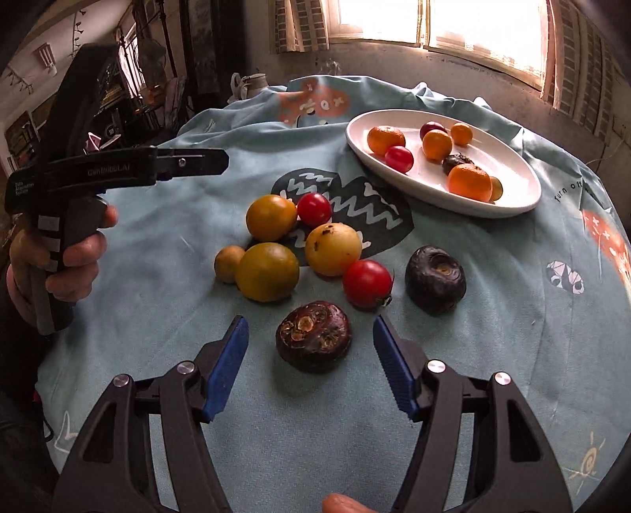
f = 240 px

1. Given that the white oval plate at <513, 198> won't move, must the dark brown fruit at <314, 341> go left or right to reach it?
Right.
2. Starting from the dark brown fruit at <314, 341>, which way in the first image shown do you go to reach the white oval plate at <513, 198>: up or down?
Up.
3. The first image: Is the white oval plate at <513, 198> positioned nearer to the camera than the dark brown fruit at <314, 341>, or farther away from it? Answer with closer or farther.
Farther.
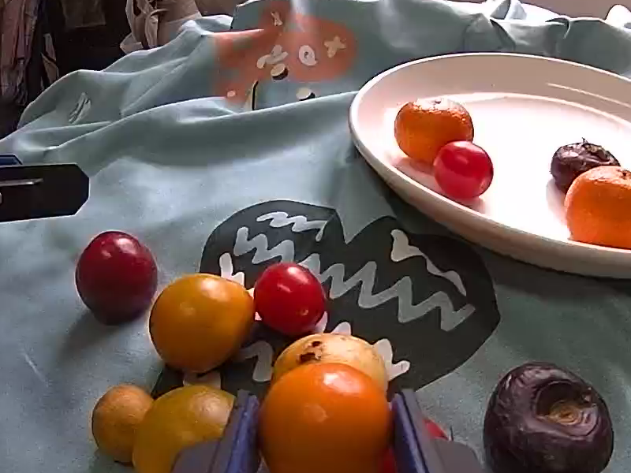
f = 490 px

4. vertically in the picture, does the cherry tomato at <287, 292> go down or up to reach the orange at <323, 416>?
Down.
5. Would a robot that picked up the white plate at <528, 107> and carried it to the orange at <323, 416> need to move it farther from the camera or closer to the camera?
Closer.
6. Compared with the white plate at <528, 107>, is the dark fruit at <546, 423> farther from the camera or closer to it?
Closer.
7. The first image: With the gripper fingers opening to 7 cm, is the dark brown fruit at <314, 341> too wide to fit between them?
No.
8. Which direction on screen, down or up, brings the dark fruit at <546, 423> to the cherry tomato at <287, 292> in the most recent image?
Up.
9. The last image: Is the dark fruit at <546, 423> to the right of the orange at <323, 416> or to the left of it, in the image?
Right.
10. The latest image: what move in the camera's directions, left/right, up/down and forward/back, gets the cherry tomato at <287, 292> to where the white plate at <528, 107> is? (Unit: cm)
16 cm to the right, 13 cm up, 13 cm forward.
